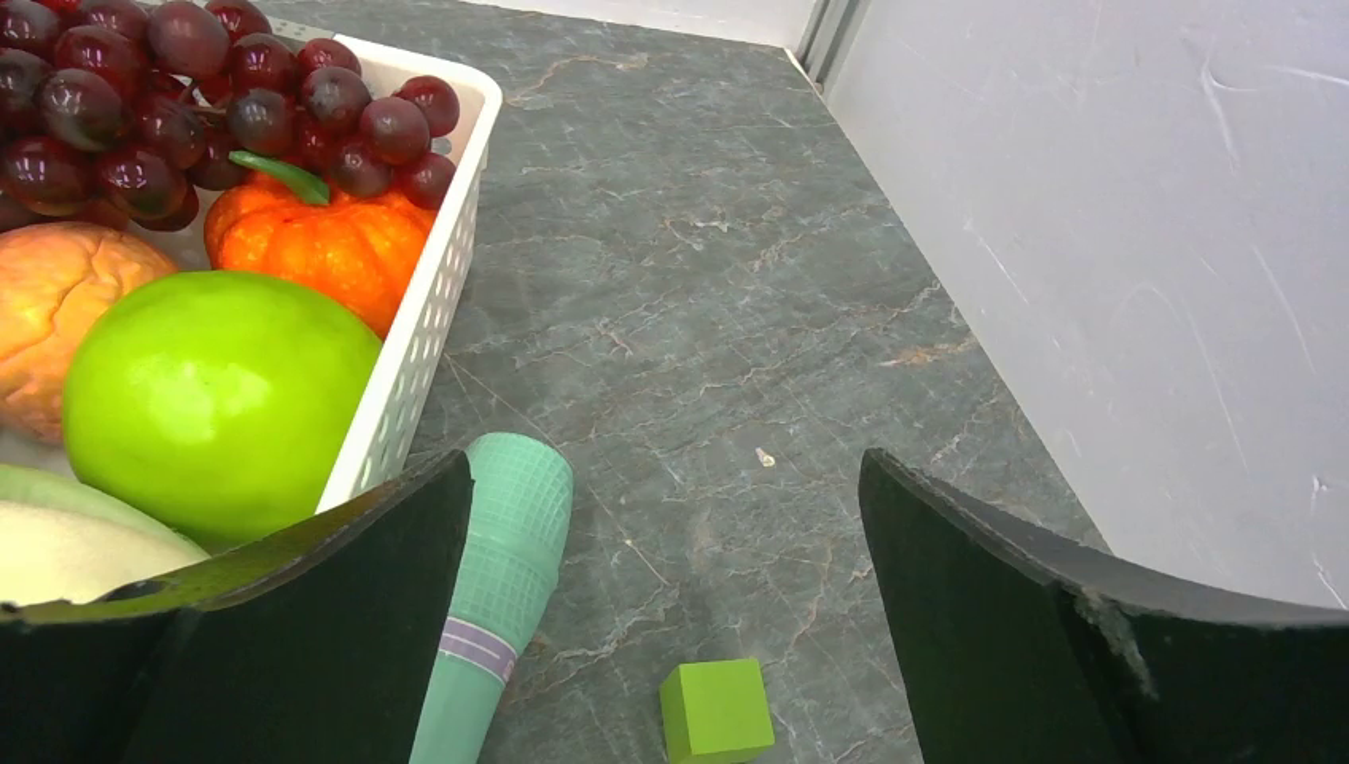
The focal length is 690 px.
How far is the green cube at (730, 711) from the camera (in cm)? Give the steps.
Physical size ≈ 3.1 cm
Edge pixels: (663, 717), (769, 709)
Apparent size = √((769 − 663)² + (717 − 709)²) = 106 px
Distance = focal length × physical size ÷ apparent size = 690 × 3.1 ÷ 106 = 20.2 cm
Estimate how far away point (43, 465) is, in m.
0.20
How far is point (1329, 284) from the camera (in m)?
0.26
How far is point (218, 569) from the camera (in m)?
0.08
